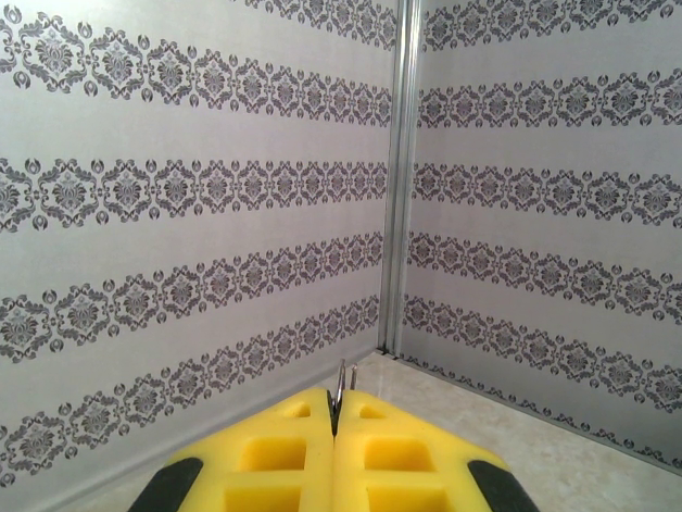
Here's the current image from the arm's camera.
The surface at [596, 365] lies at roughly 0.676 metres from the camera.
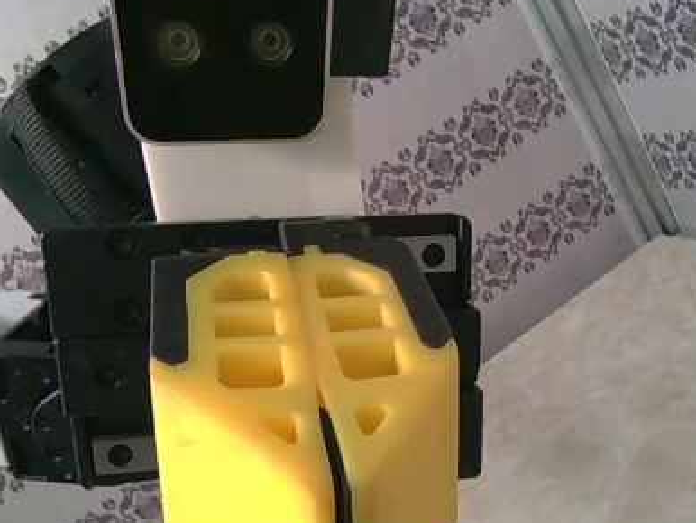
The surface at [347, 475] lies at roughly 0.094 metres from the camera.
